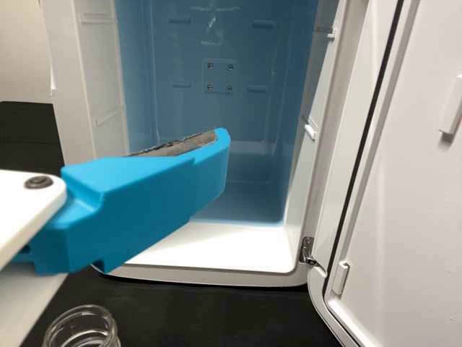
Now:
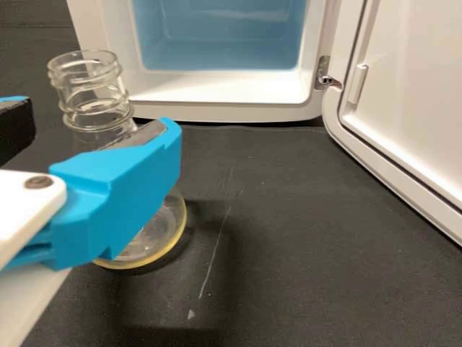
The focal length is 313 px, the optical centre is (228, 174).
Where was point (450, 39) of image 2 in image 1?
[425, 281]
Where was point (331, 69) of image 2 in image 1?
[315, 250]
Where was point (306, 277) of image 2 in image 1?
out of view
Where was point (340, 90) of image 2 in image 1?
[324, 274]
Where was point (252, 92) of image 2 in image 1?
[239, 254]
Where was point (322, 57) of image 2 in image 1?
[306, 237]
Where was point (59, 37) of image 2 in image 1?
[56, 157]
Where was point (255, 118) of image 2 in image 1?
[242, 282]
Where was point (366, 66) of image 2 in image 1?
[347, 266]
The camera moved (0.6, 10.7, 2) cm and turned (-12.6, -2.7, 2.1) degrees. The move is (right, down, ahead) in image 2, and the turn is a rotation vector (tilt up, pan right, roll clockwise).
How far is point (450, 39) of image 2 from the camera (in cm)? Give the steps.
Match in image 1: (425, 281)
Lens distortion: small
With the camera's turn undone = (425, 281) rotated by (12.6, 2.7, -2.1) degrees = (439, 203)
Disparity in y = 203 − 39 = 164 px
Pixels from centre = 203 − 174 = 29 px
Depth = (focal length × move down − pixels from centre × move ahead) ÷ disparity = (313 × 10.7 − 29 × 2) ÷ 164 = (3349.1 − 58) ÷ 164 = 3291.1 ÷ 164 = 20.1 cm
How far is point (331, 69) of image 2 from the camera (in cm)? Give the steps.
Match in image 1: (315, 250)
Lens distortion: small
With the camera's turn undone = (315, 250) rotated by (12.6, 2.7, -2.1) degrees = (330, 177)
Disparity in y = 177 − 69 = 108 px
Pixels from centre = 177 − 174 = 3 px
Depth = (focal length × move down − pixels from centre × move ahead) ÷ disparity = (313 × 10.7 − 3 × 2) ÷ 108 = (3349.1 − 6) ÷ 108 = 3343.1 ÷ 108 = 31.0 cm
